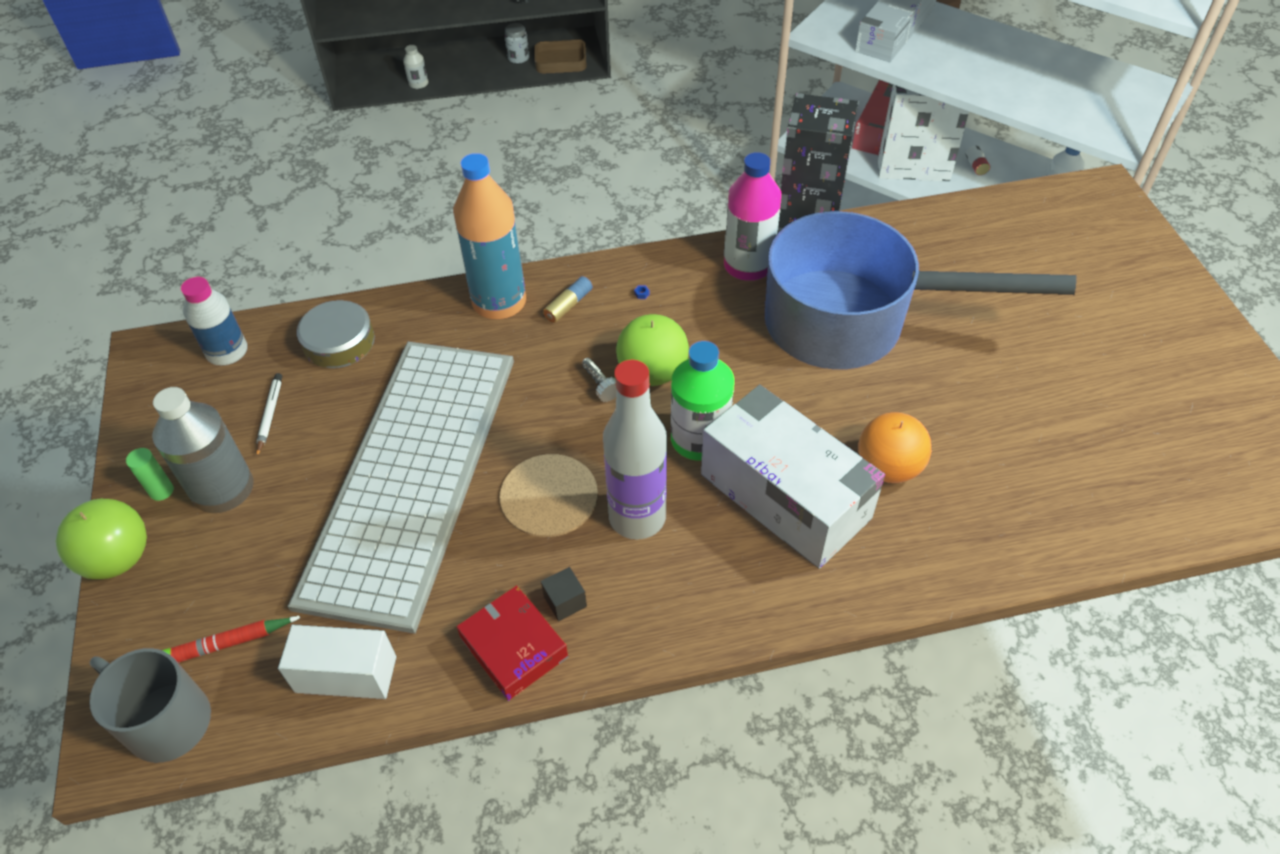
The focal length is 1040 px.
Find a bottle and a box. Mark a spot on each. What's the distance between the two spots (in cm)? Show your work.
Bottle: at (635, 457), depth ≈ 96.3 cm
Box: at (338, 661), depth ≈ 93.8 cm
Gap in the image plane ≈ 32.6 cm
Depth gap = 96.3 - 93.8 = 2.5 cm
Straight-line distance = √(gap in the image plane² + depth gap²) = √(32.6² + 2.5²) = 32.7 cm
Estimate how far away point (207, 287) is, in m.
1.163
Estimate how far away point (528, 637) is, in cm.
97.9
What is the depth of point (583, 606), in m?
1.024
